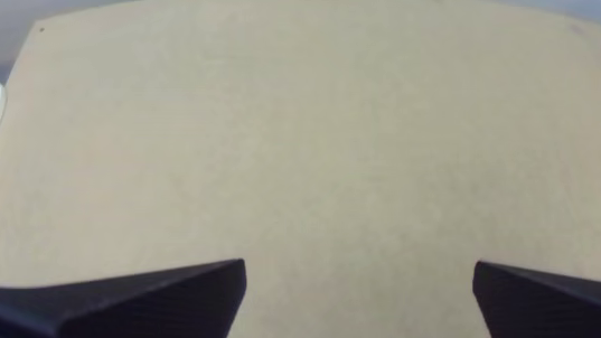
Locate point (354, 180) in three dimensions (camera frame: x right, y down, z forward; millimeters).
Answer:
(48, 11, 343)

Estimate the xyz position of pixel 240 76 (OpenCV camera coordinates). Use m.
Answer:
(-0.066, -0.097, 0.401)

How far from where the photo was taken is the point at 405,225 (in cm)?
32.2

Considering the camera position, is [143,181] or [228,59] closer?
[143,181]

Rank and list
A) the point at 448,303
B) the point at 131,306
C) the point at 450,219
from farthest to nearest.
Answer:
the point at 450,219
the point at 448,303
the point at 131,306

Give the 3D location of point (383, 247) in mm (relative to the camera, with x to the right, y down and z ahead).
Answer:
(68, 66, 310)

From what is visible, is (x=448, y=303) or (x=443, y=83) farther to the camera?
(x=443, y=83)

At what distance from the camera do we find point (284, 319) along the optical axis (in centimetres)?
27.5

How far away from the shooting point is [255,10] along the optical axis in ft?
1.530

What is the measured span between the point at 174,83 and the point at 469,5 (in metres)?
0.451

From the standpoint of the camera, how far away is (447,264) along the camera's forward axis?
0.305m

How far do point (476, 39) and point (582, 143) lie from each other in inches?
8.10

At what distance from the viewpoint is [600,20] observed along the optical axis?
718mm

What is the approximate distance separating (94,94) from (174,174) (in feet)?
0.491

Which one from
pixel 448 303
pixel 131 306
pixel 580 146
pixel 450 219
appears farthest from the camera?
pixel 580 146

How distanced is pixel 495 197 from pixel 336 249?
0.554 feet

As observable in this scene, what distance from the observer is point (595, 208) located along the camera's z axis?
343mm

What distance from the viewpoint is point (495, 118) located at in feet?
1.313

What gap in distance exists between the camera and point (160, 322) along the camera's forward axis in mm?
69

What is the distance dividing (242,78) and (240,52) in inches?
1.71

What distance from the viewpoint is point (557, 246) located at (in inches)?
12.46

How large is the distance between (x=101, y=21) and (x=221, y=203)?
0.327 metres

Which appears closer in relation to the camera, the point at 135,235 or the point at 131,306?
the point at 131,306
